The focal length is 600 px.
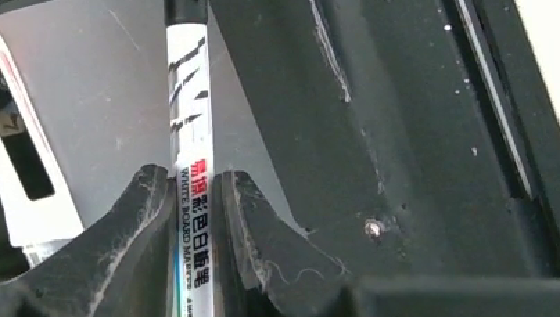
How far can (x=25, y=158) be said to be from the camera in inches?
22.76

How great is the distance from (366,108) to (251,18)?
81 millimetres

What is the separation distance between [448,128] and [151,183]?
19.5 cm

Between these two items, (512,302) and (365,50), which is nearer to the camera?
(512,302)

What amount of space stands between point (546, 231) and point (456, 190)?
1.60 inches

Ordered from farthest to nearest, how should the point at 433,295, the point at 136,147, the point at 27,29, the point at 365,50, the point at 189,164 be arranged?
the point at 27,29, the point at 136,147, the point at 365,50, the point at 189,164, the point at 433,295

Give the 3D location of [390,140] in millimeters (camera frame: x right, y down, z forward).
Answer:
(54, -10, 308)

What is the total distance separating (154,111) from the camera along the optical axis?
1.389 feet

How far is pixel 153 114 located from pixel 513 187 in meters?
0.244

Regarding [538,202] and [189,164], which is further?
[538,202]

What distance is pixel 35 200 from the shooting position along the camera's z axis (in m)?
0.593

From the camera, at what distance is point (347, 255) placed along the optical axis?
14.03 inches

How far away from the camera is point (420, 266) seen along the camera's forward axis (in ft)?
1.074

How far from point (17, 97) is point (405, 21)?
1.335 feet

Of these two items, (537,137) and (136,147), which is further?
(136,147)

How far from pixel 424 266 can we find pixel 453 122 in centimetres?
8.3

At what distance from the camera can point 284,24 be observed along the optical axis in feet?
1.041

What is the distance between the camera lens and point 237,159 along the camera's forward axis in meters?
0.384

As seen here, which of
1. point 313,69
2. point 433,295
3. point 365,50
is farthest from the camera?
point 313,69

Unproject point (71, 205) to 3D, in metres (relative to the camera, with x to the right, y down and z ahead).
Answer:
(-0.198, 0.045, 0.556)

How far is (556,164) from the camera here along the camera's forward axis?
26.5cm

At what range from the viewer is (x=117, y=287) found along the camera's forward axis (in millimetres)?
72

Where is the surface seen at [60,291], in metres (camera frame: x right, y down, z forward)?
(-0.026, 0.016, 0.071)
